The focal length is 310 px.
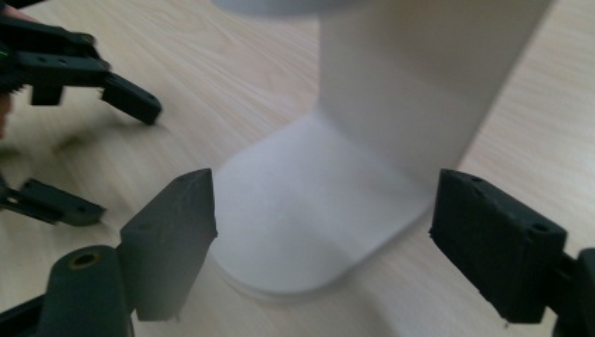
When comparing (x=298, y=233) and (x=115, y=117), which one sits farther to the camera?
(x=115, y=117)

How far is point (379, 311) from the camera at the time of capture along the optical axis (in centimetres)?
14.5

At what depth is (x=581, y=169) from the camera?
0.608 ft

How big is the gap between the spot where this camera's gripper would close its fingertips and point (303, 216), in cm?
5.9

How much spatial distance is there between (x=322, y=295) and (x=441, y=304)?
0.187ft

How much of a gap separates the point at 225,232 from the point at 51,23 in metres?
0.382

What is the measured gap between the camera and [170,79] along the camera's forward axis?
0.909ft

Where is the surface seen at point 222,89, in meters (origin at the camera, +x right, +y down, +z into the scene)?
(-0.064, -0.067, 0.260)

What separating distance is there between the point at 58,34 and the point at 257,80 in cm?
13.8

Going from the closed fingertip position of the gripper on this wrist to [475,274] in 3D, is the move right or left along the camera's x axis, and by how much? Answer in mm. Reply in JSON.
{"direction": "right", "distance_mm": 38}

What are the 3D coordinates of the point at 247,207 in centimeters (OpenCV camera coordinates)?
(-2.8, 2.2, 17.4)

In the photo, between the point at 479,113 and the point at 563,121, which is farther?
the point at 563,121

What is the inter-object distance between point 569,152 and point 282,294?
19.9 cm

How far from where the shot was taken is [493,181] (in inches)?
7.26

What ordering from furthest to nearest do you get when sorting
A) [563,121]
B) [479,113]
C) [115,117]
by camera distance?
[115,117], [563,121], [479,113]

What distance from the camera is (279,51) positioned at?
28.9 cm

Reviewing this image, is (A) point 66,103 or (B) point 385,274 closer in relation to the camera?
(B) point 385,274

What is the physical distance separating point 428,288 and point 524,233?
0.098 meters

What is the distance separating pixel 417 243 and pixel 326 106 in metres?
0.103

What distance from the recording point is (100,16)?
37.1 cm

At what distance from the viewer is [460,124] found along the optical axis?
12.8cm

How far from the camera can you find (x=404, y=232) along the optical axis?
16.7 centimetres

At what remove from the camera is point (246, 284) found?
15.0 cm

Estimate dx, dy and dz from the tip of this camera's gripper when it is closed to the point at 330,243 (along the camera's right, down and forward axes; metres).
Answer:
(0.008, 0.032, 0.045)

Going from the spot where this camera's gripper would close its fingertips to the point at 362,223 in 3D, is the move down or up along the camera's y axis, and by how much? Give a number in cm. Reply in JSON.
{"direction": "down", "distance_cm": 2.3}

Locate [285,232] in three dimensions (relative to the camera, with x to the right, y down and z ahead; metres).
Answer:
(-0.006, 0.034, 0.163)

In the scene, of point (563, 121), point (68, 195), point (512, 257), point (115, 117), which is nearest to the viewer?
point (512, 257)
